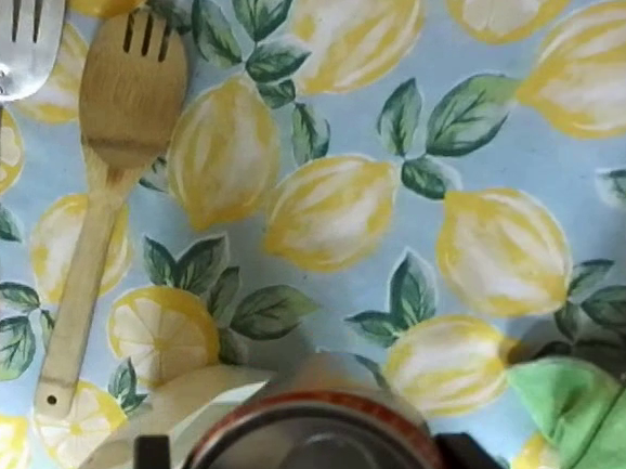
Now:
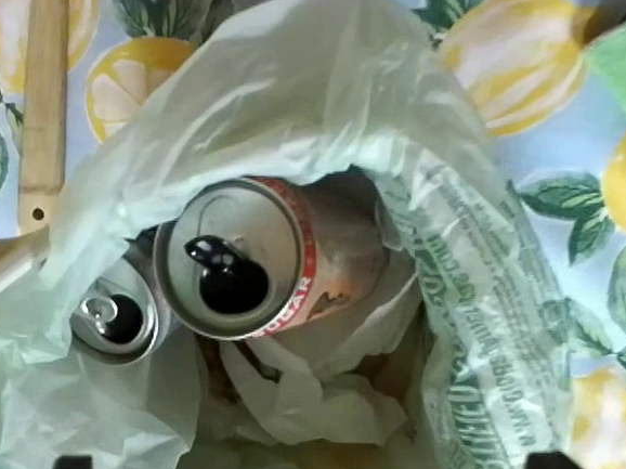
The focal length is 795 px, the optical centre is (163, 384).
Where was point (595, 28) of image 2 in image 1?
[516, 356]
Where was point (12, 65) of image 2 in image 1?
[53, 283]
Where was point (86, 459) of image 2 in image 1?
moved
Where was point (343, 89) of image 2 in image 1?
hidden
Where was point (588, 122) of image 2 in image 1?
[505, 420]
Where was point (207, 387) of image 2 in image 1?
out of view
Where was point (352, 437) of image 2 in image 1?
out of view
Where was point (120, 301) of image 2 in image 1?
out of view
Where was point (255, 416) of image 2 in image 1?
out of view
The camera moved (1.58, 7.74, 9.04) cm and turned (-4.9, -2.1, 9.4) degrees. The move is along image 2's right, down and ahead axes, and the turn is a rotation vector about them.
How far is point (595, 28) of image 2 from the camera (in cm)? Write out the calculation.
Same point in image 1: (516, 356)
Lens distortion: small
Without the rotation = (516, 356) rotated by (4.9, 2.1, -9.4) degrees = (540, 225)
Shift in y = 225 - 28 = 197 px
Pixels from centre = 225 - 384 = -159 px
Depth = (focal length · move down - pixels from centre · move ahead) / shift = (795 · 7.74 - (-159) · 9.04) / 197 = (6153.3 - (-1437.36)) / 197 = 7590.66 / 197 = 38.5 cm
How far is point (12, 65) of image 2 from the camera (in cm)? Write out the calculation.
Same point in image 1: (53, 283)
Lens distortion: small
Without the rotation = (53, 283) rotated by (4.9, 2.1, -9.4) degrees = (60, 231)
Shift in y = 231 - 65 = 166 px
Pixels from centre = 231 - 384 = -153 px
Depth = (focal length · move down - pixels from centre · move ahead) / shift = (795 · 7.74 - (-153) · 9.04) / 166 = (6153.3 - (-1383.12)) / 166 = 7536.42 / 166 = 45.4 cm
